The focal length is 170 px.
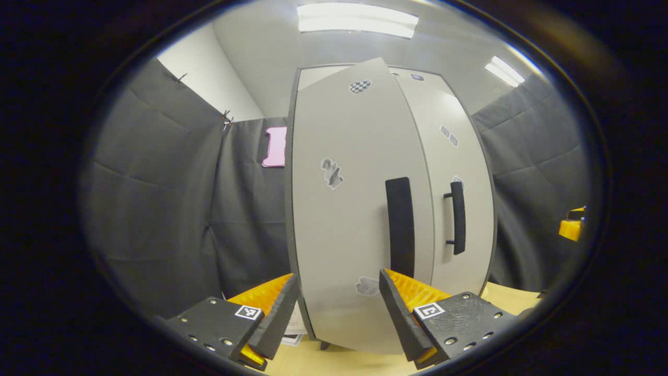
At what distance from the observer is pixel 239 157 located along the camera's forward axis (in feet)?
3.29

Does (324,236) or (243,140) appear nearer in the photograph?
(324,236)

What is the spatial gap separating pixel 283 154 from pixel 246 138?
0.35 meters

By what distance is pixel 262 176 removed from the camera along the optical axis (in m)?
0.99

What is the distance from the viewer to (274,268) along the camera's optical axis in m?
0.81

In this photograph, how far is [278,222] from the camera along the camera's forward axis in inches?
35.82

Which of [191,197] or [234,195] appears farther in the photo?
[234,195]

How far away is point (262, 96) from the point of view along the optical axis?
8.029ft

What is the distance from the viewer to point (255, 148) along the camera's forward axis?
1051mm

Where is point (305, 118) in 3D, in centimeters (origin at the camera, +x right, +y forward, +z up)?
(-7.0, 36.7, 20.0)

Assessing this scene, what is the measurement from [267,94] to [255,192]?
2.60 metres

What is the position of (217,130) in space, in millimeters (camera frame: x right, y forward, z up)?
(-878, 958, 519)

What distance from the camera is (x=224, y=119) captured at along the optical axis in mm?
1034

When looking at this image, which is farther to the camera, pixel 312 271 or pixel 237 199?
pixel 237 199

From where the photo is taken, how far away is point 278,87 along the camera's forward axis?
2290 mm

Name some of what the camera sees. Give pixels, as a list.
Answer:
- grey shoe cabinet [360,209]
- black handle [400,227]

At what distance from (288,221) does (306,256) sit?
92 mm

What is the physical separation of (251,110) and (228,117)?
4.850 feet
